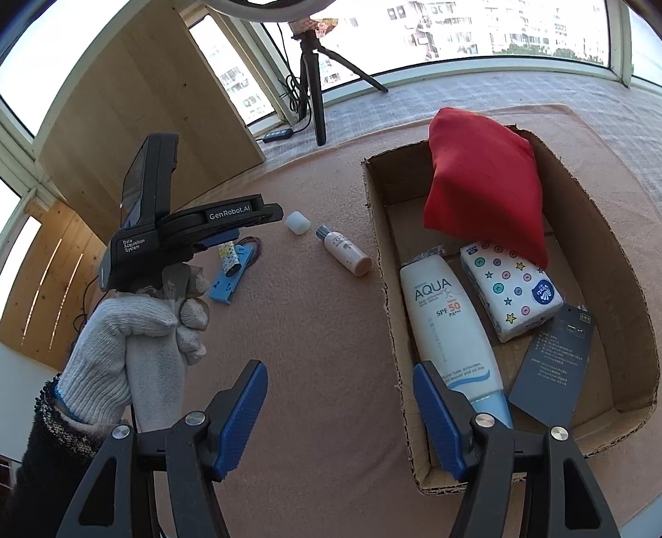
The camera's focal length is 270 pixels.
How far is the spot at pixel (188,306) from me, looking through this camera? about 19.4 centimeters
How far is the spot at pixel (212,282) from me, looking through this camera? about 33.4 centimeters
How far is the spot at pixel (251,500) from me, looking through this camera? about 17.2 centimeters
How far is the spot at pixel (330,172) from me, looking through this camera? about 35.2 centimeters
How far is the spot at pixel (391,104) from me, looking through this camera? about 40.8 centimeters
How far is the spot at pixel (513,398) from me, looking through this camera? about 13.2 centimeters
